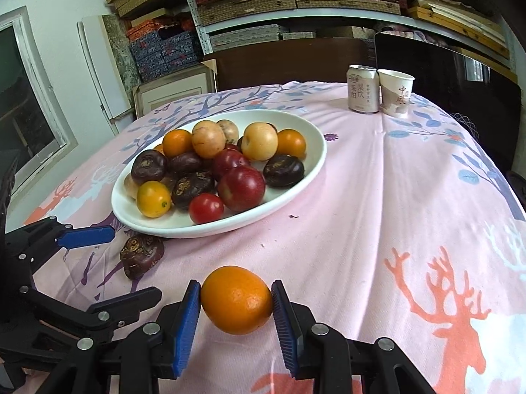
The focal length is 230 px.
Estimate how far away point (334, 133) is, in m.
0.294
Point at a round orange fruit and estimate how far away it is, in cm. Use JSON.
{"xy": [236, 299], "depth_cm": 10.6}
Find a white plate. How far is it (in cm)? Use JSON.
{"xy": [180, 231], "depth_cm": 16.6}
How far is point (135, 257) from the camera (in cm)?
18.0
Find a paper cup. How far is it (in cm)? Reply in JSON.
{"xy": [396, 85], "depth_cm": 26.1}
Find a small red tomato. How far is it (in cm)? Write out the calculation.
Position in the image: (205, 208)
Opposite edges: (189, 211), (223, 204)
Size in the image = √((223 - 189)² + (211 - 204)²) = 35 px
Real size ≈ 3.0 cm
Depth = focal length · real size / size in the image = 230 · 3.0 / 35 = 19.7 cm
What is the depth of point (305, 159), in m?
0.229
